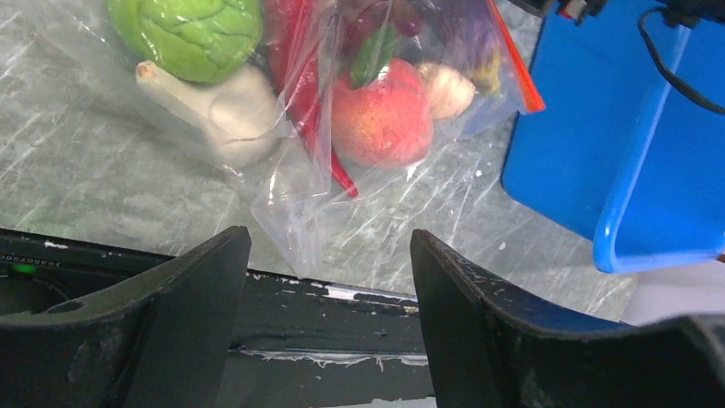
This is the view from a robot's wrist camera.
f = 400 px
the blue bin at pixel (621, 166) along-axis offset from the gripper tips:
114 millimetres
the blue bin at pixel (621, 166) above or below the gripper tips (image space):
above
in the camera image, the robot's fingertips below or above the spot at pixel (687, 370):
above
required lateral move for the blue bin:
right
